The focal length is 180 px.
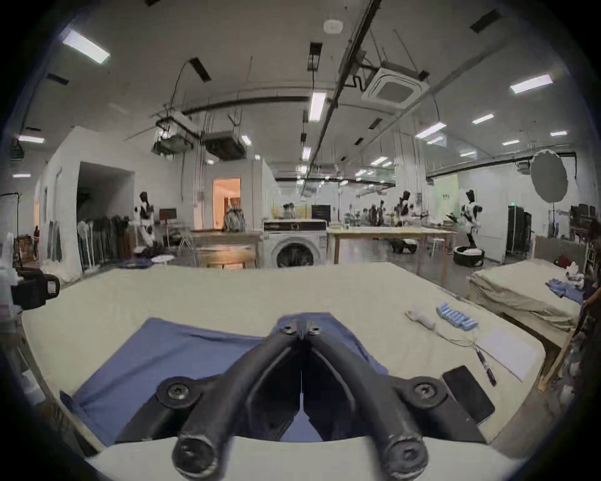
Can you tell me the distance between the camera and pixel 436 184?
4.225 meters

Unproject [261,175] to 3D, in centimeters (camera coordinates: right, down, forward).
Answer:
(-148.0, -245.0, 631.9)

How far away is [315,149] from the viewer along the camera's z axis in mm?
6974

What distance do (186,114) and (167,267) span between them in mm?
4595

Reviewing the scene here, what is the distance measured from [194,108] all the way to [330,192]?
6710 millimetres

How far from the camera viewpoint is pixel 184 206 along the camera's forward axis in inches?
215.12

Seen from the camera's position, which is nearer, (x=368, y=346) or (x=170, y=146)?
(x=368, y=346)

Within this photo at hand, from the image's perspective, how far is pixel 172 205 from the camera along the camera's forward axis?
5.139 m

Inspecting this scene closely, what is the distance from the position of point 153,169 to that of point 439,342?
21.962ft

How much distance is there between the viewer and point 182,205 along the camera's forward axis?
5453mm

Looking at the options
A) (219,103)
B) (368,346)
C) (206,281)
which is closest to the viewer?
(368,346)

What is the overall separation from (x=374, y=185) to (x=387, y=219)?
2.378 m

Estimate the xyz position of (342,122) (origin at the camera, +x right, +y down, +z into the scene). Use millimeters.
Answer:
(1877, -5316, 6732)

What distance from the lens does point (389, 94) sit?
2.333 meters

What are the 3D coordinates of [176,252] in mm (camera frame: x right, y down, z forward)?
(-3415, 338, 4145)

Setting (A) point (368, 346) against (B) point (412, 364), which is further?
(A) point (368, 346)

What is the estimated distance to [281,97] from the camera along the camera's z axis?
10.800 ft

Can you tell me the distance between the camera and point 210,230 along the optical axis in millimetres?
1964

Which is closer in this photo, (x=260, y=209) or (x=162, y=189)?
(x=162, y=189)

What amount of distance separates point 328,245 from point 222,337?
141.0 centimetres

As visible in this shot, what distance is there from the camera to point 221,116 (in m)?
5.546

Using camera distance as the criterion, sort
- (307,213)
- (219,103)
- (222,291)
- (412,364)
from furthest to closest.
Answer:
(307,213) > (219,103) > (222,291) > (412,364)

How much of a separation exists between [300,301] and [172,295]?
0.574 m
